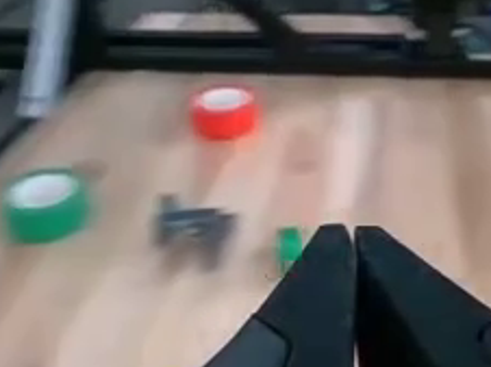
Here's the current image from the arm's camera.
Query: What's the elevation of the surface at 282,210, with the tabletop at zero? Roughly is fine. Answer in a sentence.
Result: It's 0 mm up.
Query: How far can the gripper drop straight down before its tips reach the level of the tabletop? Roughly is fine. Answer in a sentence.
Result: The drop is 215 mm.
